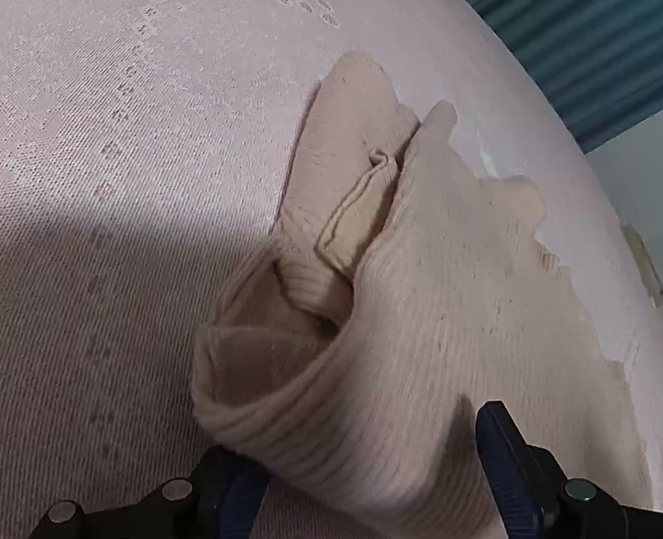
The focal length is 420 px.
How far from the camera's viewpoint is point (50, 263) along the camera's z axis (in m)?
0.093

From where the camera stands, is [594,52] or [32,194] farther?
[594,52]

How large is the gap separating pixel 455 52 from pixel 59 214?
57.0cm

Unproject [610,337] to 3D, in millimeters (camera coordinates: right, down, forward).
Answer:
(368, 85, 452)

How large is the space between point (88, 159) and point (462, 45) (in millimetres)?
638

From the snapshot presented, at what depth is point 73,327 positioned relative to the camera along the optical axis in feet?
0.298

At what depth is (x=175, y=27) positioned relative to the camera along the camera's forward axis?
165 mm

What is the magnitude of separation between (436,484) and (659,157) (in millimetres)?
2385

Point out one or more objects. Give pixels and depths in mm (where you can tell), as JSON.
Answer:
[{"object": "pink patterned bed cover", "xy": [48, 172], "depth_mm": 101}, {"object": "beige ribbed knit garment", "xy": [405, 300]}]

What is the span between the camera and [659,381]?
0.676 metres

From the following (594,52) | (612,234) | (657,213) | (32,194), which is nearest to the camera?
(32,194)

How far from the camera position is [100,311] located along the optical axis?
9.8 cm

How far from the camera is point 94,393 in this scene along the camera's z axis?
0.087 metres

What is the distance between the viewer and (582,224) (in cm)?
61.1

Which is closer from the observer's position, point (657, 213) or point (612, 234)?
point (612, 234)

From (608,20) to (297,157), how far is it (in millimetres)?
2041

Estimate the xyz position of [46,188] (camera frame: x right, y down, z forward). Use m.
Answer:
(-0.084, -0.025, 0.099)

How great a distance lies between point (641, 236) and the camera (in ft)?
6.365
